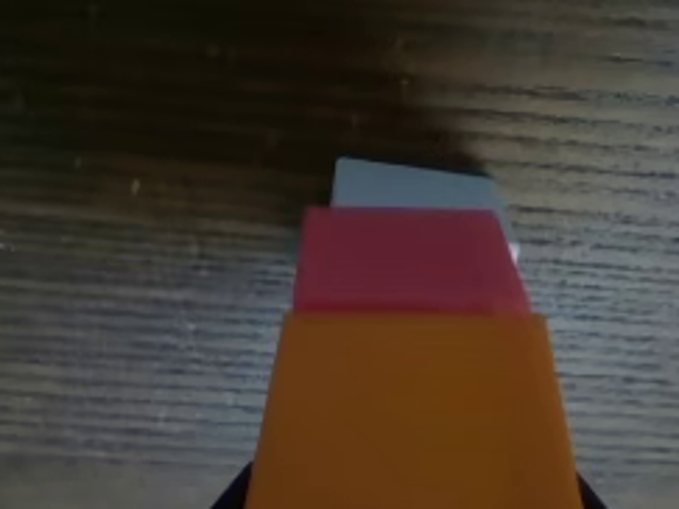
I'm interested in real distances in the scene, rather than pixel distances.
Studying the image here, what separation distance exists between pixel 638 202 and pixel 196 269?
0.242 feet

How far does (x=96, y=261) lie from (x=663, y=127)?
95mm

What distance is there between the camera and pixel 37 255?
15.2 centimetres

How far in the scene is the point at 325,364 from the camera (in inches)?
3.56

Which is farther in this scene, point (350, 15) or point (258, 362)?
point (258, 362)

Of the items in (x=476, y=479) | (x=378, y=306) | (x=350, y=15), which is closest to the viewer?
(x=476, y=479)

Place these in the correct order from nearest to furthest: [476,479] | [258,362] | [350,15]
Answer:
[476,479], [350,15], [258,362]

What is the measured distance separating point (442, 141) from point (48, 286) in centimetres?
6.9

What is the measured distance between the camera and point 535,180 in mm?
145

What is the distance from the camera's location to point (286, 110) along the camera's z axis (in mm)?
141

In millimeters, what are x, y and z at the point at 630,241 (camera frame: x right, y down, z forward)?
(49, -2, 149)

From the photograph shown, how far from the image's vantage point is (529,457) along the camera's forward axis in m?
0.080

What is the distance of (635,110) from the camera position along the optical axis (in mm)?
140

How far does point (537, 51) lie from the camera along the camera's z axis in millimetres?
137

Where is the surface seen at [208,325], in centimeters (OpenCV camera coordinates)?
(-2.2, 1.2, 15.7)

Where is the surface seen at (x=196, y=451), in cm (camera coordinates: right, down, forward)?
(-2.5, 3.5, 16.7)

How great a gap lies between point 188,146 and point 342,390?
2.67 inches

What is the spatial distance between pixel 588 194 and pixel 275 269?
5.3cm

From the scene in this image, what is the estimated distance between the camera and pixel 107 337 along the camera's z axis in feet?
0.518

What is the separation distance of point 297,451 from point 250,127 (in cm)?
7.2

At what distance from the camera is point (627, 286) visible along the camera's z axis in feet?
0.502

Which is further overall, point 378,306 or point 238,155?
point 238,155
